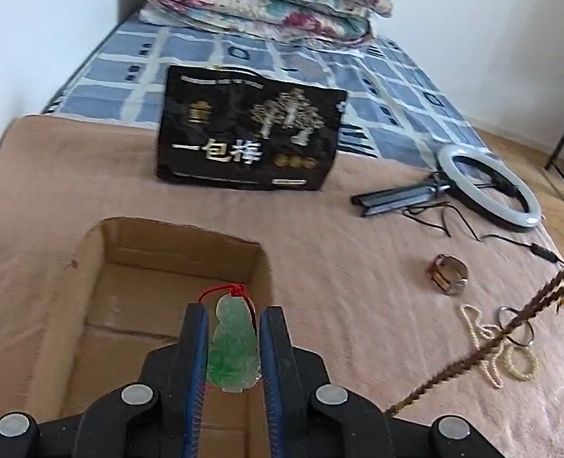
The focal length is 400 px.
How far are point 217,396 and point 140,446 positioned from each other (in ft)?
0.912

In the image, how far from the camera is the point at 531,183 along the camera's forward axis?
164.5 cm

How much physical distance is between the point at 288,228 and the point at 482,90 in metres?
1.754

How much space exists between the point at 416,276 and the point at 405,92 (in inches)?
28.87

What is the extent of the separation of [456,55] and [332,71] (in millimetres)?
1000

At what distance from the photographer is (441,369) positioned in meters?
0.404

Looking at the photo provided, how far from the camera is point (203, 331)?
0.348 ft

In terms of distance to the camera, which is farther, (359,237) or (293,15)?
(293,15)

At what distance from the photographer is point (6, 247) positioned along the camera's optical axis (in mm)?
359

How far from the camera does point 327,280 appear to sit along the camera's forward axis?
0.459 meters

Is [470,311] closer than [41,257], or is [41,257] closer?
[41,257]

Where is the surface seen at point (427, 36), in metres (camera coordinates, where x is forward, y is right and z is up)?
(1.565, 0.671, 0.836)

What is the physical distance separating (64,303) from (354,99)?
0.800 meters

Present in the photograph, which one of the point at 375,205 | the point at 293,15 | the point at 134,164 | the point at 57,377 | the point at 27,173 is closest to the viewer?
the point at 57,377

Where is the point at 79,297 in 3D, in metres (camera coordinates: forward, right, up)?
(0.324, -0.178, -0.062)

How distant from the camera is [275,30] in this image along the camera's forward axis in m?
1.062

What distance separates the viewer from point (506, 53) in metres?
1.621

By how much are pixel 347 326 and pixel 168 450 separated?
1.219ft

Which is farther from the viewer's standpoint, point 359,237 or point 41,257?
point 359,237

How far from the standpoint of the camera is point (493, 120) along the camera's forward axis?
6.197ft

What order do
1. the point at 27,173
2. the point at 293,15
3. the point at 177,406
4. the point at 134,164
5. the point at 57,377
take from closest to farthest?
1. the point at 177,406
2. the point at 57,377
3. the point at 27,173
4. the point at 134,164
5. the point at 293,15

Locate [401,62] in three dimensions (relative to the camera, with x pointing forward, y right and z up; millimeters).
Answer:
(1291, 432, 574)

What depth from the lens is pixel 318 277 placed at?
459mm
